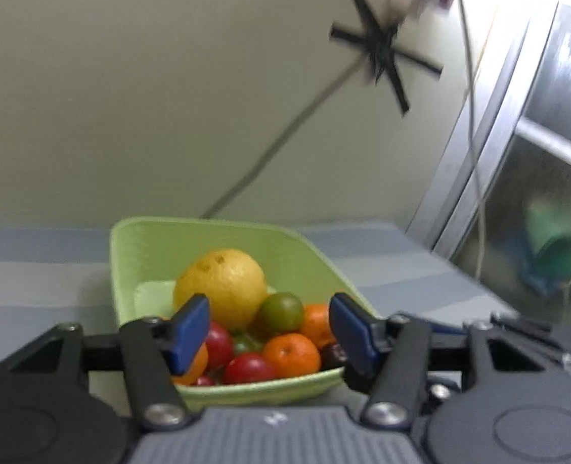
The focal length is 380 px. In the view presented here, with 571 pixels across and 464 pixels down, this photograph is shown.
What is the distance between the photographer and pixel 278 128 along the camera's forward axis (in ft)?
1.366

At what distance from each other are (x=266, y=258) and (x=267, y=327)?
110 mm

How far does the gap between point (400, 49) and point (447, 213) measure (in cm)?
34.0

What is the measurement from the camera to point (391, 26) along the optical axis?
40.9 centimetres

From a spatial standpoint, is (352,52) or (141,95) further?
(352,52)

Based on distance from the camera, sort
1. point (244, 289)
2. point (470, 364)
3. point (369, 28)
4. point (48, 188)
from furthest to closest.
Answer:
point (369, 28) > point (48, 188) > point (244, 289) > point (470, 364)

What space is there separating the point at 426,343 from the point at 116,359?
0.275 feet

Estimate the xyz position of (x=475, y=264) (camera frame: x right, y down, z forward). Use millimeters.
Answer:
(356, 63, 643)

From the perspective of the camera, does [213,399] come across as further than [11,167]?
No

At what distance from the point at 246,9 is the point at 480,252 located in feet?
1.480

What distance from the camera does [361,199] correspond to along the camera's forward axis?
567 millimetres

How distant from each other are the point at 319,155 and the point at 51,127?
317 millimetres

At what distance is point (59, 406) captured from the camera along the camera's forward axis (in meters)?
0.055

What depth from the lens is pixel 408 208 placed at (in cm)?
65.5

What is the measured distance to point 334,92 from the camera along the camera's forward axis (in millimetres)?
430

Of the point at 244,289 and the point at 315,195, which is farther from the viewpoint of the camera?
the point at 315,195

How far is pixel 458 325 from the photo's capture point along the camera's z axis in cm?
38.6

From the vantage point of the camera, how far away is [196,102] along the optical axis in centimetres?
34.7

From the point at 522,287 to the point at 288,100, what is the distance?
1.706 ft

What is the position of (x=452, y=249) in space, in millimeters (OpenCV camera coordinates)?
(317, 36, 665)

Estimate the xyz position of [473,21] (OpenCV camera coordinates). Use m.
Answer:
(0.311, -0.339, 0.489)

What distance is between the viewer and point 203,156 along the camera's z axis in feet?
1.263

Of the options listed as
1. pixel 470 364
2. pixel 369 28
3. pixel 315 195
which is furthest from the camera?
pixel 315 195
